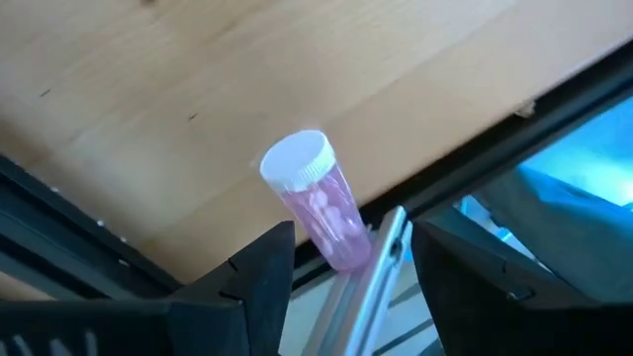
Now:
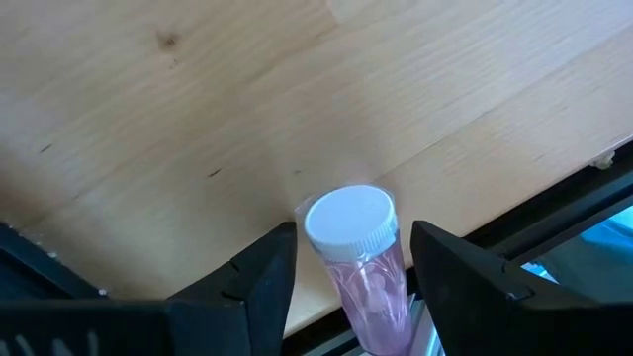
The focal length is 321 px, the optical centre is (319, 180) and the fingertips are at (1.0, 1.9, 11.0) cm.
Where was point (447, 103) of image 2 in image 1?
[385, 56]
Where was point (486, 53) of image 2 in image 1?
[414, 13]
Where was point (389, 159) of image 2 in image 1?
[338, 105]
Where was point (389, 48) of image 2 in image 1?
[333, 7]
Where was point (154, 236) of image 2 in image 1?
[143, 174]
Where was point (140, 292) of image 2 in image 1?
[134, 223]
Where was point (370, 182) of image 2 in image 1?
[320, 126]
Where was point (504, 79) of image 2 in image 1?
[434, 35]
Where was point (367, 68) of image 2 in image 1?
[316, 25]
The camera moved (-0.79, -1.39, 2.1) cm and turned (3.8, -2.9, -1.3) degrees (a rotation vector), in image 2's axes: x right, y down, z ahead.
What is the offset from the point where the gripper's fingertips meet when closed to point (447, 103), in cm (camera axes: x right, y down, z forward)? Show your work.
Same point in image 1: (385, 56)
Lens distortion: small
Without the rotation = (385, 56) rotated by (-3.8, 2.9, 1.3) degrees = (403, 80)
Parallax in x = 403 - 447 = -44 px
Pixels from centre = 403 - 319 = 84 px
Depth = (focal length × move right - pixels from centre × move ahead) / parallax = (321 × (-0.79) - 84 × 2.1) / (-44) = (-253.59 - 176.4) / (-44) = -429.99 / (-44) = 9.8 cm
Right of the camera = (x - centre x) × depth / focal length = (447 - 319) × 9.8 / 321 = 3.9 cm
Down from the camera = (y - centre y) × depth / focal length = (103 - 180) × 9.8 / 321 = -2.4 cm
Offset = (right, down, depth) - fingertips = (3.9, -2.4, 9.8) - (1.0, 1.9, 11.0) = (2.9, -4.3, -1.2) cm
Between the fingers? no
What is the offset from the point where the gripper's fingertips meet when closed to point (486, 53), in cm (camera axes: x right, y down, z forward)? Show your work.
Same point in image 1: (414, 13)
Lens distortion: small
Without the rotation = (414, 13) rotated by (-3.8, 2.9, 1.3) degrees = (432, 39)
Parallax in x = 432 - 486 = -54 px
Pixels from centre = 432 - 319 = 113 px
Depth = (focal length × move right - pixels from centre × move ahead) / parallax = (321 × (-0.79) - 113 × 2.1) / (-54) = (-253.59 - 237.3) / (-54) = -490.89 / (-54) = 9.1 cm
Right of the camera = (x - centre x) × depth / focal length = (486 - 319) × 9.1 / 321 = 4.7 cm
Down from the camera = (y - centre y) × depth / focal length = (53 - 180) × 9.1 / 321 = -3.6 cm
Offset = (right, down, depth) - fingertips = (4.7, -3.6, 9.1) - (1.0, 1.9, 11.0) = (3.7, -5.5, -1.9) cm
Between the fingers? no
